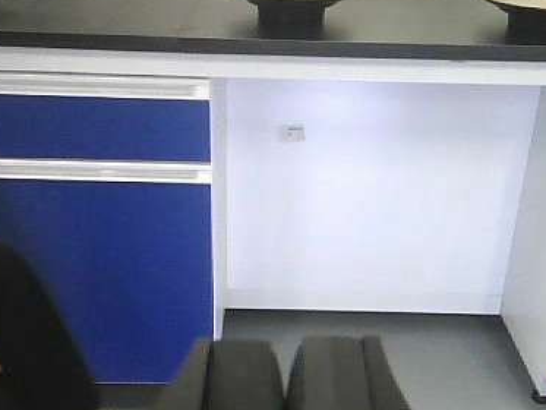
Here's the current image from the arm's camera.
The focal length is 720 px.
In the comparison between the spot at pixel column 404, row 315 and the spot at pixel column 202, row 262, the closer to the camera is the spot at pixel column 202, row 262.
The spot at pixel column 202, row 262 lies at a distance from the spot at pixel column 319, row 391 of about 1.21 m.
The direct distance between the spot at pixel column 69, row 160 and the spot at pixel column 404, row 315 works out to 0.93 m.
